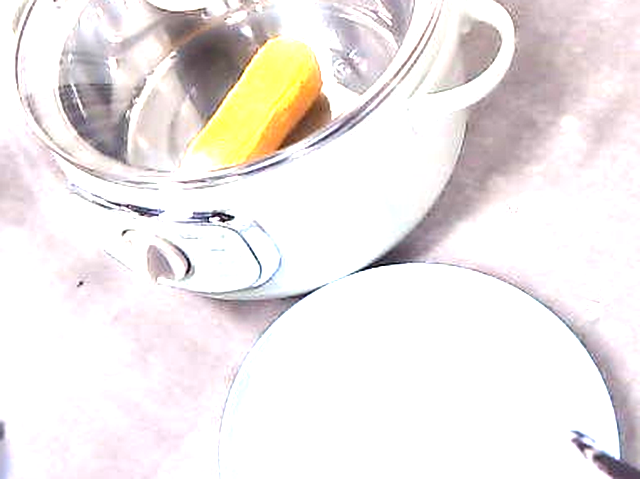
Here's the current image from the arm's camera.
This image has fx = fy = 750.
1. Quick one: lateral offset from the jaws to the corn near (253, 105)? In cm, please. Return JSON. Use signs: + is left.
{"left_cm": 1.3}
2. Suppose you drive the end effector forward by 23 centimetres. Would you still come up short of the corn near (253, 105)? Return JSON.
{"value": true}
